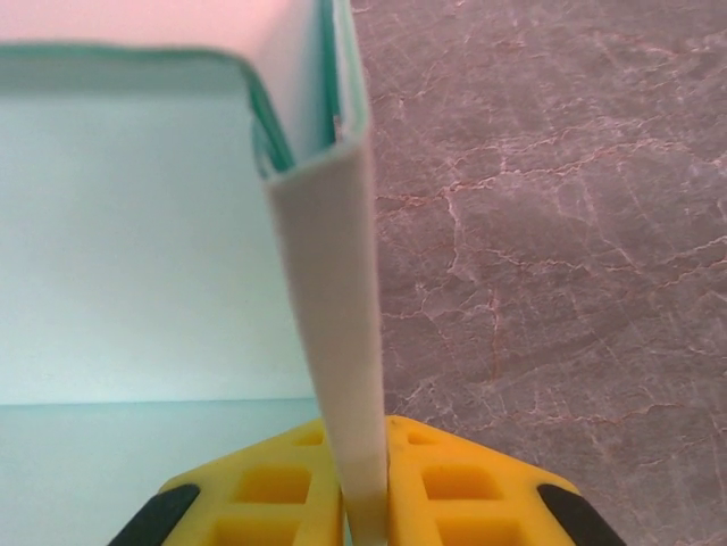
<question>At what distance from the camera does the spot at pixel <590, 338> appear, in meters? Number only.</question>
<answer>0.199</answer>
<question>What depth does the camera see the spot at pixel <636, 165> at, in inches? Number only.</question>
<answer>9.1</answer>
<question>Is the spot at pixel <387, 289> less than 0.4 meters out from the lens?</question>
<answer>Yes.</answer>
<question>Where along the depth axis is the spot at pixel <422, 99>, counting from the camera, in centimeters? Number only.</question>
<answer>24.0</answer>
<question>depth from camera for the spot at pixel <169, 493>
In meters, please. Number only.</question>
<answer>0.062</answer>
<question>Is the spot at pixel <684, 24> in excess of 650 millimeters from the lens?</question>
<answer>No.</answer>
